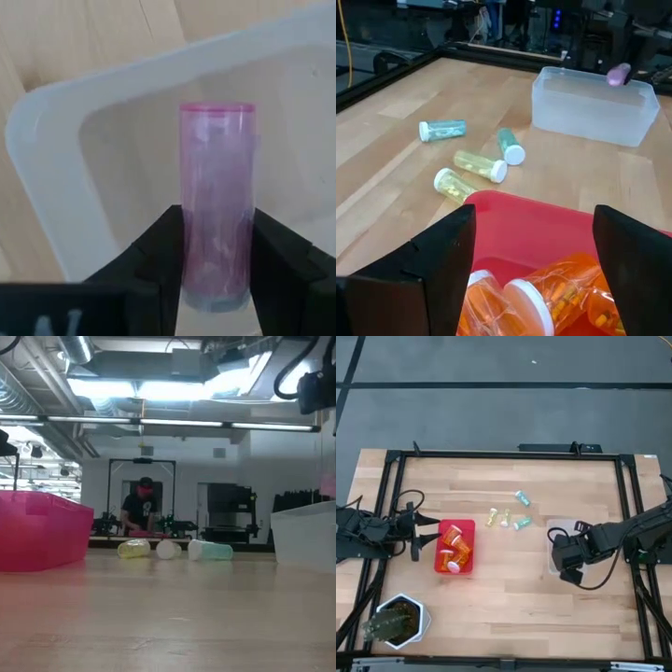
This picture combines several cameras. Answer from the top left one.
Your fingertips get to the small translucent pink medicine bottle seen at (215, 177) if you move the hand 0.1 inches left, 0.9 inches up and 0.6 inches back.
